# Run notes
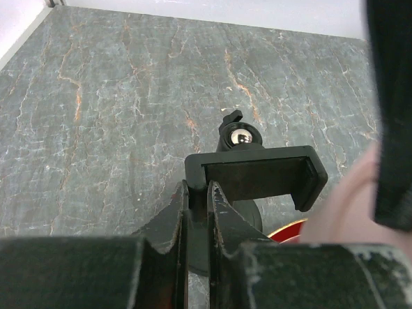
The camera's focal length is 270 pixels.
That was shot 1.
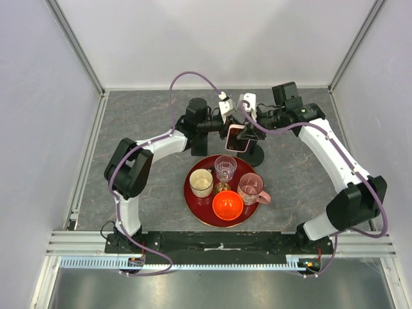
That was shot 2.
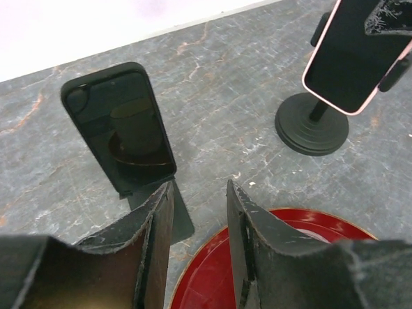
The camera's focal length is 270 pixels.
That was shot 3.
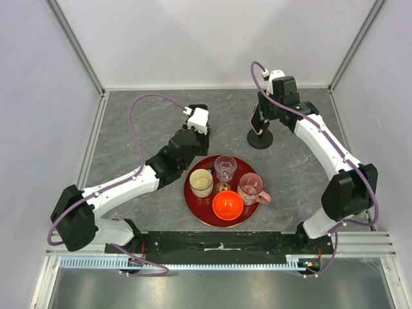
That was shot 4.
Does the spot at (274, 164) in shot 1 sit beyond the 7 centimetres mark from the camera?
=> Yep.
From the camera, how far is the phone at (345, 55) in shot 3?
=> About 28.0 centimetres.
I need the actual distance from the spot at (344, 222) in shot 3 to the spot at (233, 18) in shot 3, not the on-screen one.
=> About 44.1 centimetres.
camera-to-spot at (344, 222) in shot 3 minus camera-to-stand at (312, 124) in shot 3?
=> About -7.5 centimetres.
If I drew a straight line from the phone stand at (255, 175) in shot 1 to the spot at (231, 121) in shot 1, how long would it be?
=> About 4.4 centimetres.
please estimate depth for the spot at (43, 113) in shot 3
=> About 45.2 centimetres.
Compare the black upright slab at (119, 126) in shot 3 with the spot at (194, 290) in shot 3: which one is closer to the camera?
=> The black upright slab at (119, 126) in shot 3.
